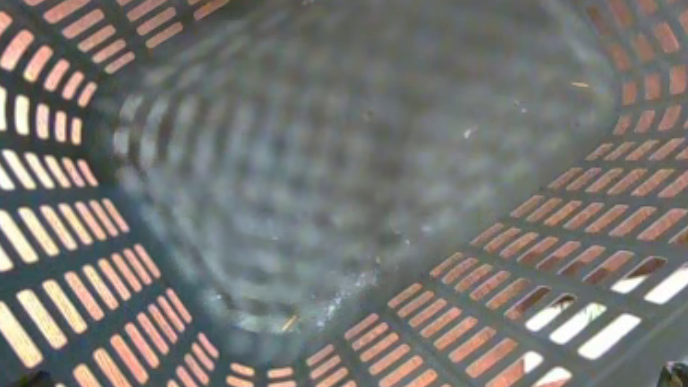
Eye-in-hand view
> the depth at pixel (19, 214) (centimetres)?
about 26.4 cm
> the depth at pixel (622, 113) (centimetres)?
about 44.2 cm
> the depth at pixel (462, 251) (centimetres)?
about 43.1 cm
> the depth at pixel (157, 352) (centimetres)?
about 30.4 cm
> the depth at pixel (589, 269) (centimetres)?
about 28.7 cm
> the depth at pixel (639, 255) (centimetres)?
about 26.6 cm
